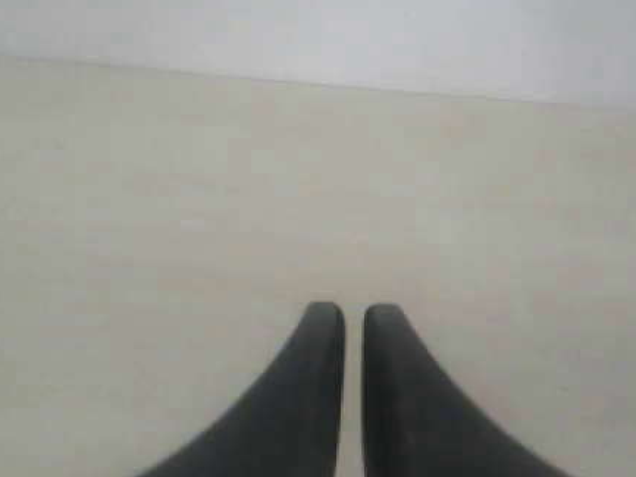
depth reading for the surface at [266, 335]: 0.413 m.
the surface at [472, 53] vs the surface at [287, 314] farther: The surface at [472, 53].
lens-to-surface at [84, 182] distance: 0.536 m.
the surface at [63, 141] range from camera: 0.585 m.
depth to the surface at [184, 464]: 0.071 m.
